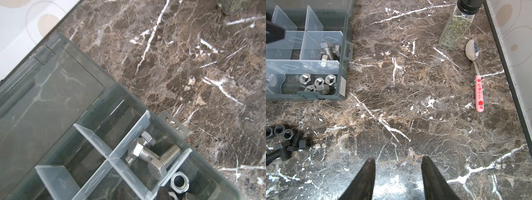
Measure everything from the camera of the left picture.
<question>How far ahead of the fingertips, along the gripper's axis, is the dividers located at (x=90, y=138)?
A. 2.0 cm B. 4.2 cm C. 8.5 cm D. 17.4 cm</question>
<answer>C. 8.5 cm</answer>
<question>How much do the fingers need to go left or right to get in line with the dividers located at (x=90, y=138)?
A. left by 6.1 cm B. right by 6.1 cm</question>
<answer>A. left by 6.1 cm</answer>
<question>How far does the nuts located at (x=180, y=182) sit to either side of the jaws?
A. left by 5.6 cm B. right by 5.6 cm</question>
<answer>B. right by 5.6 cm</answer>
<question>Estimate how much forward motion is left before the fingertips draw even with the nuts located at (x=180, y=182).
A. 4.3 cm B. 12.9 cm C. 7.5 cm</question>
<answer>C. 7.5 cm</answer>
